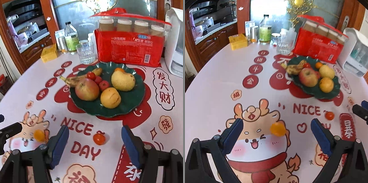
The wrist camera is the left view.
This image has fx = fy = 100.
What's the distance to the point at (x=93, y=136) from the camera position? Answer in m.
It's about 0.212 m away.
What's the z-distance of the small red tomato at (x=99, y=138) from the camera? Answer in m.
Close to 0.203 m.
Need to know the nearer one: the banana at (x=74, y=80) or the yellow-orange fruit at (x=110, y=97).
The yellow-orange fruit.
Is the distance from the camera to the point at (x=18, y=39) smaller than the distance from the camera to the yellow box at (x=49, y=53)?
no
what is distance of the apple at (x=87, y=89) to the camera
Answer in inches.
Roughly 10.3 in from the viewpoint.
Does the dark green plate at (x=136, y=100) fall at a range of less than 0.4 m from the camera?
yes
